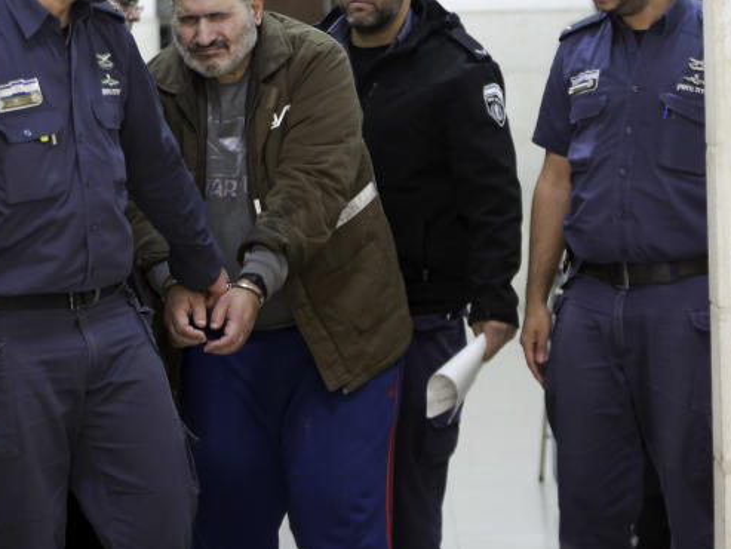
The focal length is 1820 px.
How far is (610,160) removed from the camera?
3.77 m

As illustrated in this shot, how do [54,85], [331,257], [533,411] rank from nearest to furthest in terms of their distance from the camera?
[54,85], [331,257], [533,411]

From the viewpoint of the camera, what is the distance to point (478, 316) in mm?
3962

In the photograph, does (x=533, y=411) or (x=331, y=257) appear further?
(x=533, y=411)

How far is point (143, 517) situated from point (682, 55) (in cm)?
145

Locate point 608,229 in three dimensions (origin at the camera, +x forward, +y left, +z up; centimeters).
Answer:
(372, -49, 9)

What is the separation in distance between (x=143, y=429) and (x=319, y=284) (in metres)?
0.60

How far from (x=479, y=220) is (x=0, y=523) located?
53.0 inches

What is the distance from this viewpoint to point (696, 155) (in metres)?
3.71

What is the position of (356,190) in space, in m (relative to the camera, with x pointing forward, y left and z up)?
(3.73, 0.02, 0.17)

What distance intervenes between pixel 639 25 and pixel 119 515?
58.8 inches

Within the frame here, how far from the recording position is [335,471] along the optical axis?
145 inches

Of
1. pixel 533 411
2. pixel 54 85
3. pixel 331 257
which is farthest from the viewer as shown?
pixel 533 411

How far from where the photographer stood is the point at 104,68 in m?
3.23

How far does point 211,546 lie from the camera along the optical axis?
148 inches

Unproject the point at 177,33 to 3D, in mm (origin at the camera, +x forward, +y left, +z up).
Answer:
(3606, 373, 478)

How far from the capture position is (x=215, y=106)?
145 inches

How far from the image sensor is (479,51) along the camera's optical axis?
4087 millimetres

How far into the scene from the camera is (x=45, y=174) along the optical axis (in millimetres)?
3085

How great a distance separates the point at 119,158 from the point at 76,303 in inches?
10.7

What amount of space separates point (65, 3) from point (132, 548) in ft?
3.19

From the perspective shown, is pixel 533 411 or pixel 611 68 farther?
pixel 533 411
